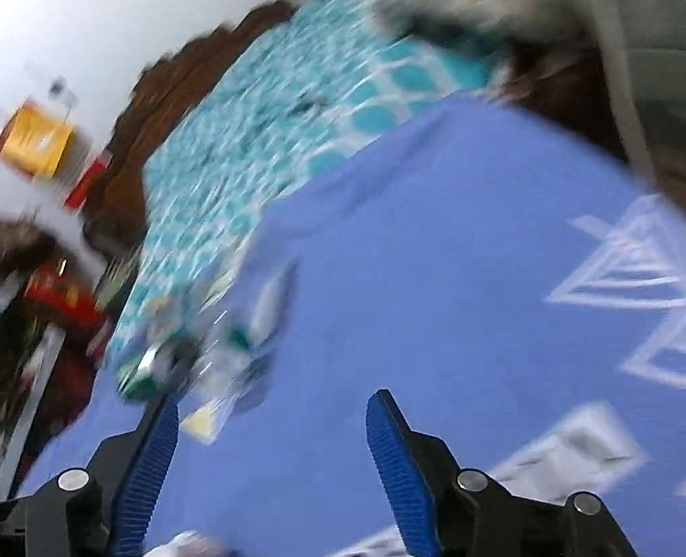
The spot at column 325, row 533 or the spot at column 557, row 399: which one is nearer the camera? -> spot at column 557, row 399
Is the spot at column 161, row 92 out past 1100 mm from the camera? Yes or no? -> Yes
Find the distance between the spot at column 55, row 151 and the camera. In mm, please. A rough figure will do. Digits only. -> 1778
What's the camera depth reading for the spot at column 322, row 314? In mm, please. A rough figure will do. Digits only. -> 367
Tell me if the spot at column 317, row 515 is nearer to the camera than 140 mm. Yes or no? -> No
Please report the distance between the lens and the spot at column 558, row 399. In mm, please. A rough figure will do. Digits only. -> 175
